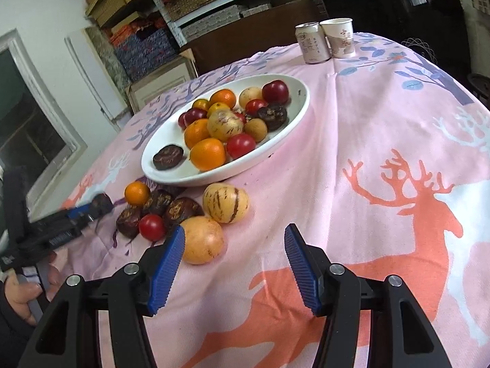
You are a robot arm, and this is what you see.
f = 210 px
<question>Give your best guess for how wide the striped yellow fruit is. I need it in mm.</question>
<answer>39 mm</answer>
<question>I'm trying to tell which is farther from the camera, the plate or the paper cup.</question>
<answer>the paper cup</answer>
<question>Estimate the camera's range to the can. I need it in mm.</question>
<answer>364 mm</answer>
